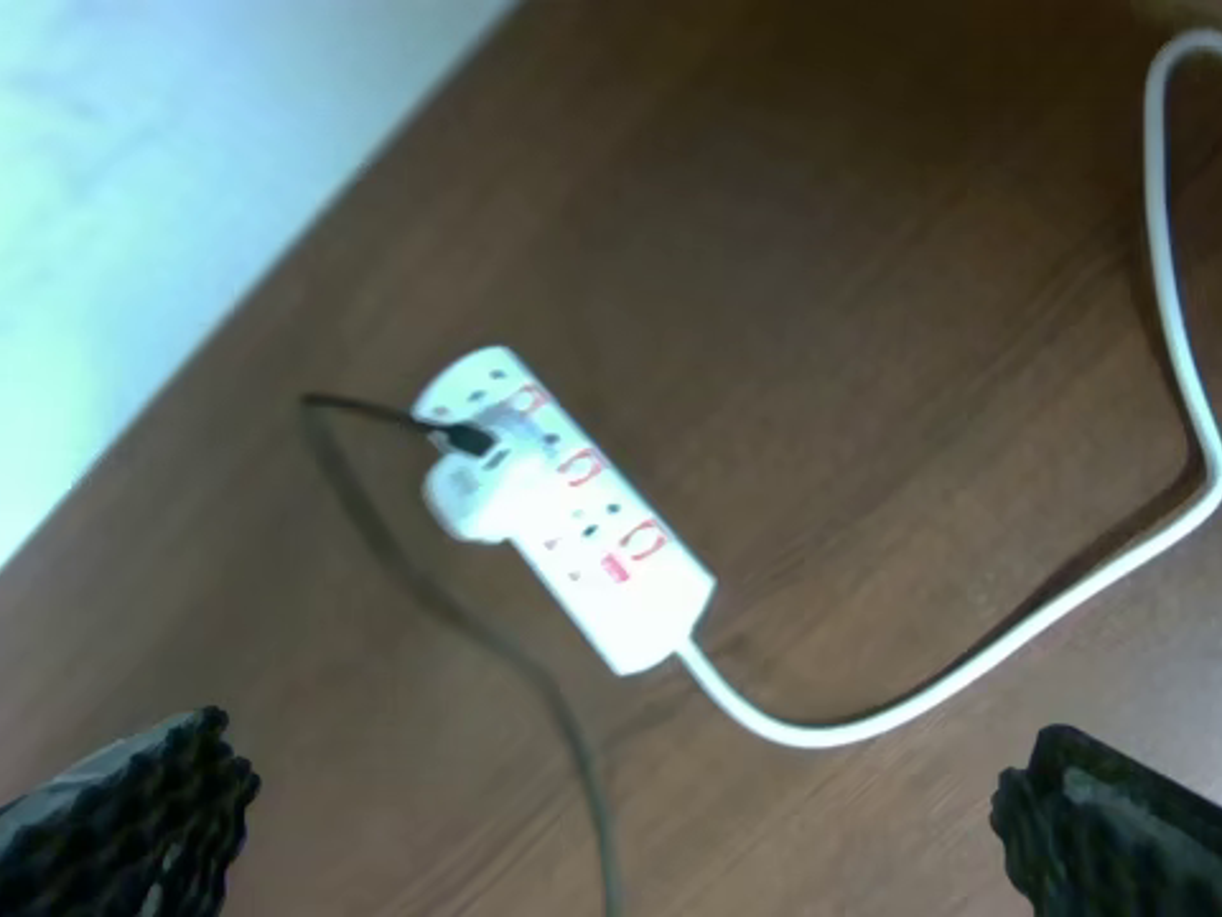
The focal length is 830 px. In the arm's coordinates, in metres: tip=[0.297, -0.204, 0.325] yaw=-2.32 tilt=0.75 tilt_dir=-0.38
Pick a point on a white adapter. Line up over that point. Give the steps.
White adapter: at (543, 495)
Spot straight below the gripper: (854, 696)
Error right in the picture ≈ -0.153 m
Error up in the picture ≈ 0.103 m
Picture right, in the arm's axes = (cos(yaw), sin(yaw)) = (cos(-2.32), sin(-2.32)) = (-0.681, -0.732)
Picture up, in the arm's axes = (-sin(yaw), cos(yaw)) = (0.732, -0.681)
Move = error right × picture right + error up × picture up = -0.153 × (-0.681, -0.732) + 0.103 × (0.732, -0.681) = (0.180, 0.042) m
New position = tip + move = (0.297, -0.204) + (0.180, 0.042) = (0.477, -0.162) m
Length of the move = √(0.180² + 0.042²) = 0.185 m
Lined up before the move (within 0.02 m)? 0.185 ≥ 0.02, so no
